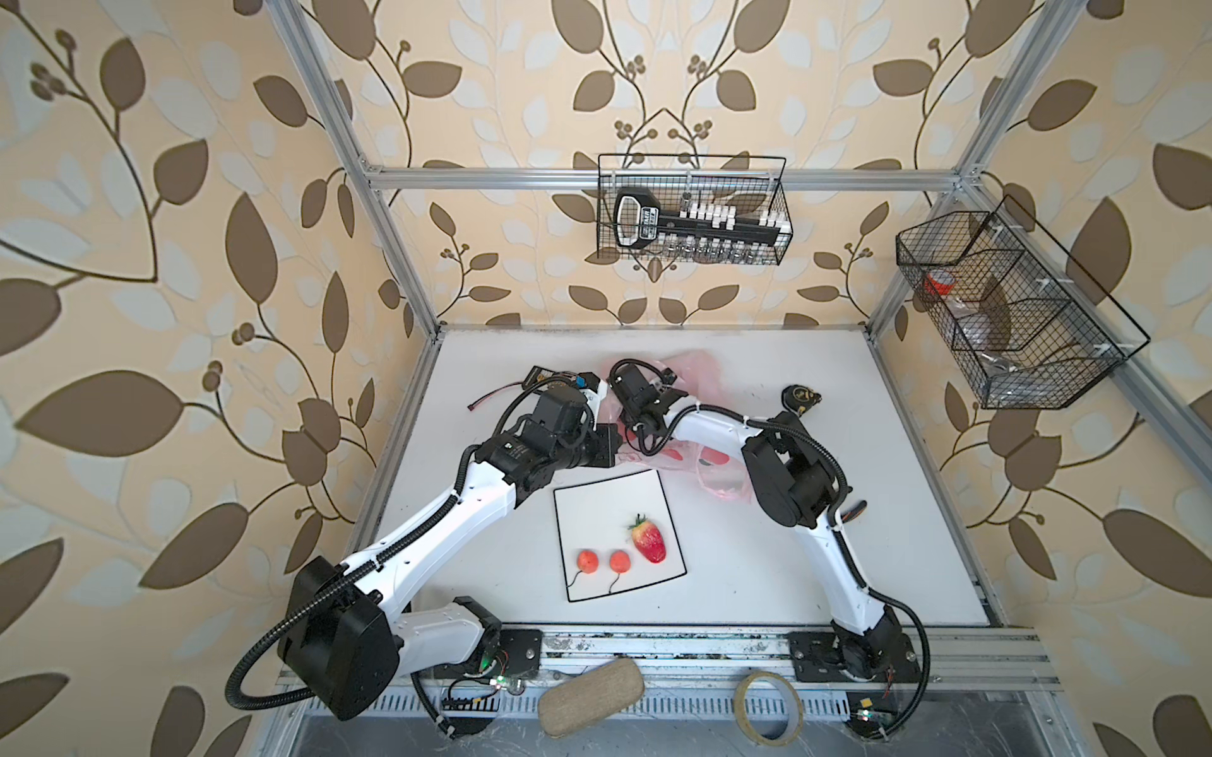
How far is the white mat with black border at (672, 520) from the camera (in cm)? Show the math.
Opposite edges: (658, 467), (687, 572)
Real size ~ 20.4 cm
Size in pixels = sqrt((687 - 658)**2 + (572 - 467)**2) = 109 px
Focal length ~ 460 px
Distance from the camera = focal length * real size / size in pixels = 460 * 20.4 / 109 = 86.1 cm
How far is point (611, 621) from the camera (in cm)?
79.0
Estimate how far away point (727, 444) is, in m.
0.648
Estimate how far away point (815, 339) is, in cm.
123.8
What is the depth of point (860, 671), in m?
0.662
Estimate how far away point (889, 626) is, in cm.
65.9
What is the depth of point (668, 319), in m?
1.259
